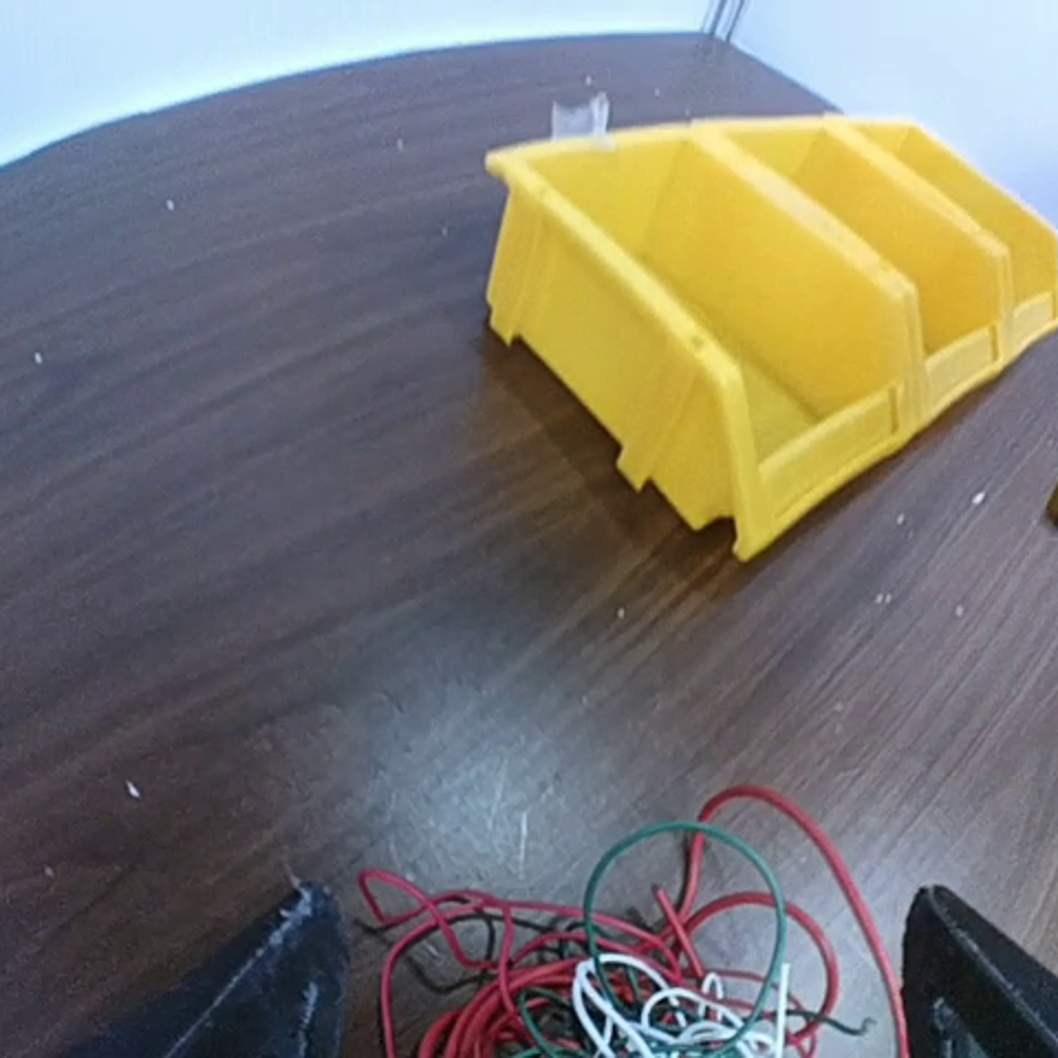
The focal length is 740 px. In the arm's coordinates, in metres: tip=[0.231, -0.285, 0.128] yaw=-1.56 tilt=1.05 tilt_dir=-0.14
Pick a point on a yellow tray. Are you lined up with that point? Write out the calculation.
Yellow tray: pixel (765, 298)
Spot straight below the gripper: (531, 965)
Error right in the image: about 0.088 m
Error up in the image: about 0.276 m
Image right, in the arm's axes = (cos(yaw), sin(yaw)) = (cos(-1.56), sin(-1.56)) = (0.011, -1.000)
Image up, in the arm's axes = (-sin(yaw), cos(yaw)) = (1.000, 0.011)
Move = error right * image right + error up * image up = 0.088 * (0.011, -1.000) + 0.276 * (1.000, 0.011) = (0.277, -0.085) m
New position = tip + move = (0.231, -0.285) + (0.277, -0.085) = (0.508, -0.370) m
Distance to move = sqrt(0.277^2 + (-0.085)^2) = 0.290 m
Lined up (within 0.02 m)? 0.290 >= 0.02, so no
